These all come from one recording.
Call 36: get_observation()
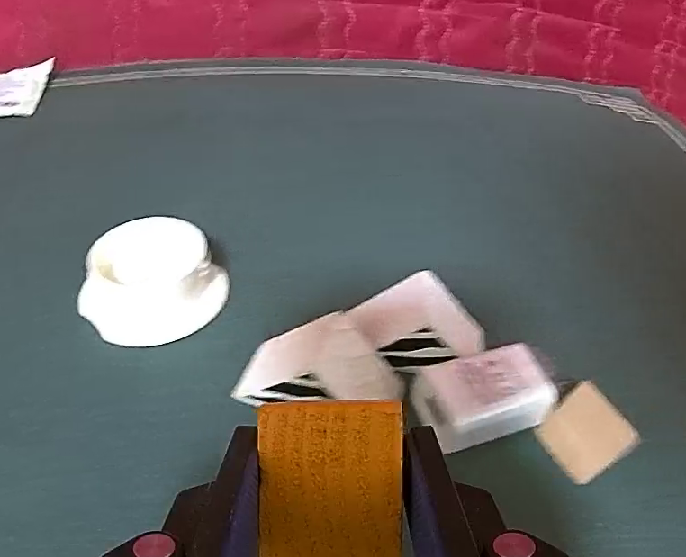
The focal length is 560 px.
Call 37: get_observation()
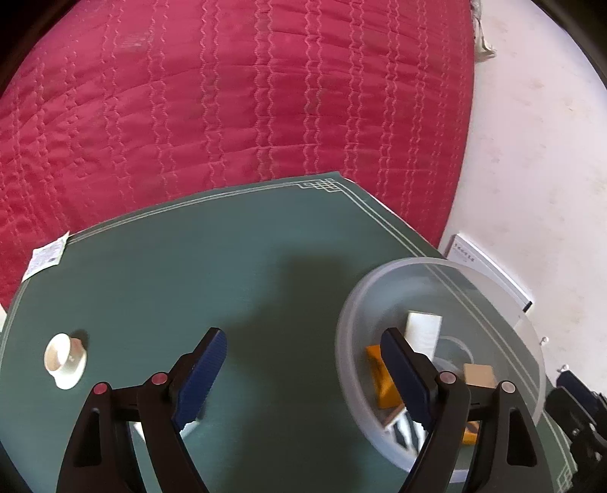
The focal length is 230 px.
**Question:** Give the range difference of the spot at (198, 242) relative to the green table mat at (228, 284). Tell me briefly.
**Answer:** Just about 5.5 cm.

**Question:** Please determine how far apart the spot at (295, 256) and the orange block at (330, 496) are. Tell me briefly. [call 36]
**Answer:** Just about 17.0 cm.

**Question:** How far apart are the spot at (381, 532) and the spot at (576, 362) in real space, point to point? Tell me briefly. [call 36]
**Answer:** I get 15.5 cm.

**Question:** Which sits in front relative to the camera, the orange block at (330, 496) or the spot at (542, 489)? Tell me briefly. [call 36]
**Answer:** The orange block at (330, 496) is closer.

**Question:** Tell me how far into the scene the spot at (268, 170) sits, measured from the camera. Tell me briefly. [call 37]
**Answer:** Depth: 45.0 cm.

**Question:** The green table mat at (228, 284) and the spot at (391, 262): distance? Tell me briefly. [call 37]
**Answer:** Roughly 17.2 cm in a straight line.

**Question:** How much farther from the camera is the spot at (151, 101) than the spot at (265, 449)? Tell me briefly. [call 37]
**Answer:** My estimate is 14.9 cm.

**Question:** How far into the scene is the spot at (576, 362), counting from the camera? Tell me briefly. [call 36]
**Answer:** Estimated at 22.5 cm.

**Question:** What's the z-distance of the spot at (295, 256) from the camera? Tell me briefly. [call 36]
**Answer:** Depth: 26.4 cm.

